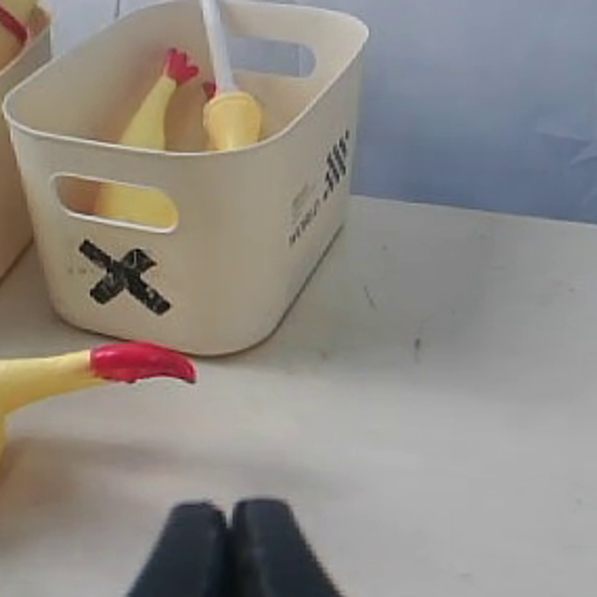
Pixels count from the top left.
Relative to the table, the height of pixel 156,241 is 88 millimeters.
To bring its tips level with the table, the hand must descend 289 millimeters.
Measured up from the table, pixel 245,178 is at 128 millimeters.
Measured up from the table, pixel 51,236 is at 77 millimeters.
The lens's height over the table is 382 millimeters.
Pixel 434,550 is 0 millimeters above the table.
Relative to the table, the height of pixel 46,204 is 99 millimeters.
